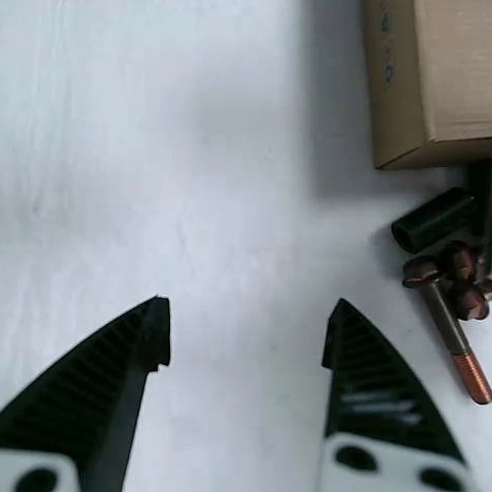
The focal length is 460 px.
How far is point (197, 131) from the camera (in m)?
0.226
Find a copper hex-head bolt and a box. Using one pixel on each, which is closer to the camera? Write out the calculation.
Copper hex-head bolt: pixel (421, 271), depth ~ 21.3 cm
Box: pixel (444, 56), depth ~ 18.1 cm
Compare the depths: 18.1 < 21.3
Closer: box
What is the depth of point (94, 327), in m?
0.226
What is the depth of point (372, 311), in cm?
22.6
